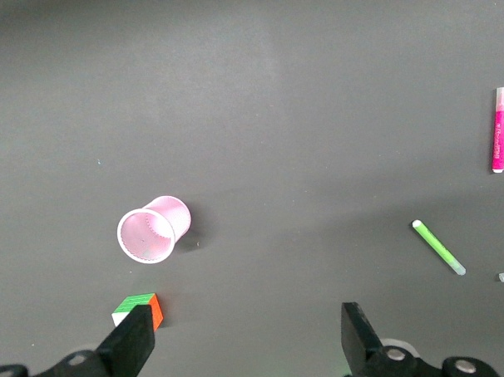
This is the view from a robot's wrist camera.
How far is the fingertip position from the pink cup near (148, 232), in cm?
44.7 centimeters

